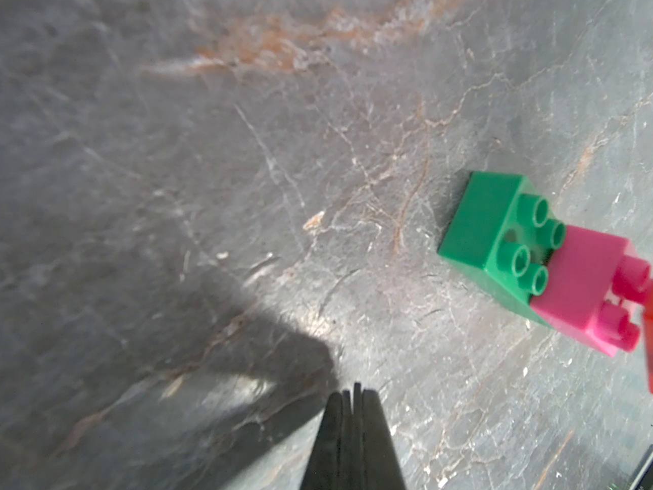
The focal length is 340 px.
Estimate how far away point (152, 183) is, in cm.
6.6
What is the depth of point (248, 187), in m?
0.077
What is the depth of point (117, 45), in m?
0.060
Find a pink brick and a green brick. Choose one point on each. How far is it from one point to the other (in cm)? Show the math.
Pink brick: at (598, 287), depth ≈ 10.7 cm
Green brick: at (503, 237), depth ≈ 10.5 cm
Difference across the image ≈ 3.4 cm
Depth difference = 10.7 - 10.5 = 0.2 cm
Straight-line distance = √(difference across the image² + depth difference²) = √(3.4² + 0.2²) = 3.4 cm
